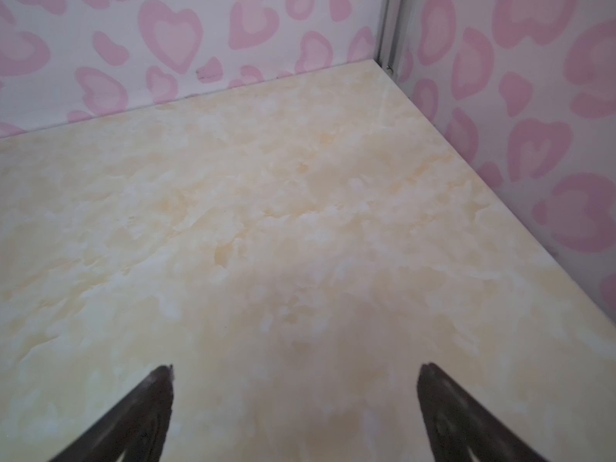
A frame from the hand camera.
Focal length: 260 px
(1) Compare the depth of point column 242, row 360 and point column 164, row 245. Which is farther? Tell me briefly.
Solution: Point column 164, row 245, by depth.
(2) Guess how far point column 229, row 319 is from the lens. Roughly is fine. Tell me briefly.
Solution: Around 179 millimetres.
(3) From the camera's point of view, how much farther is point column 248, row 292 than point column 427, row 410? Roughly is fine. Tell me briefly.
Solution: Looks like 99 millimetres.
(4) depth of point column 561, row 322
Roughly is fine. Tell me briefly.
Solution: Estimated at 177 millimetres.
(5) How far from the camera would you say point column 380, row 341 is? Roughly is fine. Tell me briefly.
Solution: Roughly 171 millimetres from the viewpoint.
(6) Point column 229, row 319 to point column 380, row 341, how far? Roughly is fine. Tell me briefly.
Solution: Straight line: 103 millimetres.
